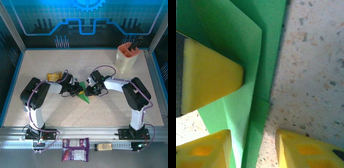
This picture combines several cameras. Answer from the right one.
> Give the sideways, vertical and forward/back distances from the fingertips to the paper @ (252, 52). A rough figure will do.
left by 0 cm / up by 5 cm / forward by 2 cm
